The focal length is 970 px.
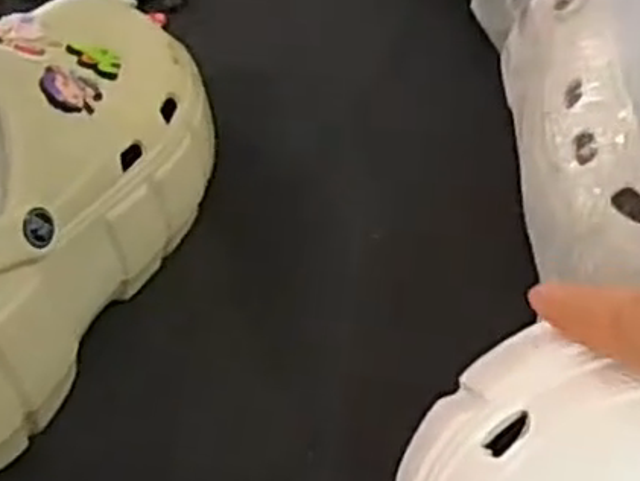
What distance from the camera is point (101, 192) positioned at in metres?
0.409

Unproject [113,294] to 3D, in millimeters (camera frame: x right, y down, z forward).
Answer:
(-92, 24, 424)

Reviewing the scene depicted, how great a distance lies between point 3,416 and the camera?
0.365m

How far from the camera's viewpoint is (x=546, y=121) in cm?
45.1

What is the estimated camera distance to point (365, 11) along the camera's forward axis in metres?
0.736

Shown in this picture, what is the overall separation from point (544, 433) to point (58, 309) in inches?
8.11

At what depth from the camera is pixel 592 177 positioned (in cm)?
40.7

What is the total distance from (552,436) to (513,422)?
12 mm

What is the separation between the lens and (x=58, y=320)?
1.258ft

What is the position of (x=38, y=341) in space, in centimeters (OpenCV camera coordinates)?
(-11.1, 4.0, 37.4)

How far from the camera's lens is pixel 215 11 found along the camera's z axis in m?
0.667

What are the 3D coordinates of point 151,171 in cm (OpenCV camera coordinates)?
(-7.7, -3.1, 43.7)

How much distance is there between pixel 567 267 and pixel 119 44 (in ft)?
0.754

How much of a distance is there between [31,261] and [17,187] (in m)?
0.029

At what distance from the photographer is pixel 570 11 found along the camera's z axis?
0.473m

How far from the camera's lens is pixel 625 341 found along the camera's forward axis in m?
0.245
